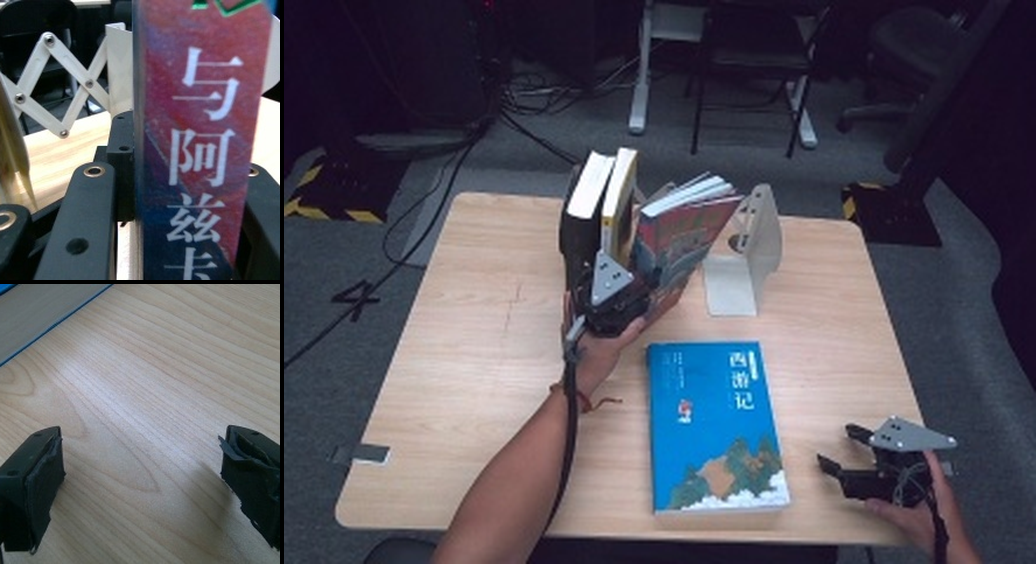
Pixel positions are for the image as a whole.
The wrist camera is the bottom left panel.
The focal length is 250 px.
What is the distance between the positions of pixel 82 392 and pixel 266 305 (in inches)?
5.56

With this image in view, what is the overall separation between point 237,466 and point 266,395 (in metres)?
0.069

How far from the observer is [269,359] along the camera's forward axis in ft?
0.494

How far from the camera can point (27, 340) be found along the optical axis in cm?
13.7

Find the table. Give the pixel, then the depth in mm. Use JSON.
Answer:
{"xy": [225, 354], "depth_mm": 149}

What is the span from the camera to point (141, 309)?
6.48 inches

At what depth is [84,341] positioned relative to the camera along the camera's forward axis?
145 mm

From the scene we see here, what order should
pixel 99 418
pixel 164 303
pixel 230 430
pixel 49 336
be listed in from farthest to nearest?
pixel 164 303
pixel 49 336
pixel 99 418
pixel 230 430

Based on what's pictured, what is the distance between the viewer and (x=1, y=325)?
118 millimetres

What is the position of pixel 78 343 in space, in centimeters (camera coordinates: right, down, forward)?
(-3.5, -4.7, 14.4)

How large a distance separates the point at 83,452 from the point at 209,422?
0.061 metres

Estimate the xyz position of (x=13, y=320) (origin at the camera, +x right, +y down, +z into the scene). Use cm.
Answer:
(-6.4, -5.2, 12.3)

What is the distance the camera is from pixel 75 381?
0.424 ft

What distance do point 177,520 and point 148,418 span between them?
0.047m

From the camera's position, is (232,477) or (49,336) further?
(49,336)

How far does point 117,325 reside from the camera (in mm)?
155

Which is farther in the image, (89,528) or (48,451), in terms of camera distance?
(89,528)

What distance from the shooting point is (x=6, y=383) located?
0.408 ft
